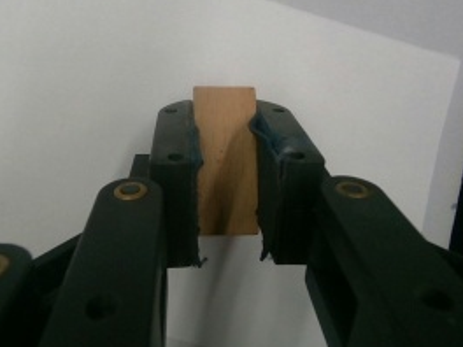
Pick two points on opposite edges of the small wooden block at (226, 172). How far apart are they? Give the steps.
True size: about 3.9 cm
Opposite edges: (225, 86), (227, 233)
Size in the image = sqrt((227 - 225)^2 + (233 - 86)^2) = 147 px
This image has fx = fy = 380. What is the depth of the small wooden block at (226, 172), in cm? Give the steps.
Depth = focal length * true size / size in the image = 380 * 3.9 / 147 = 10.1 cm
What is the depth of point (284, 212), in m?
0.084
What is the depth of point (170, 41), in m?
0.114
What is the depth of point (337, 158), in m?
0.115
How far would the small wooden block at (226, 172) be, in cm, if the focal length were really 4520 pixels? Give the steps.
Depth = focal length * true size / size in the image = 4520 * 3.9 / 147 = 119.9 cm
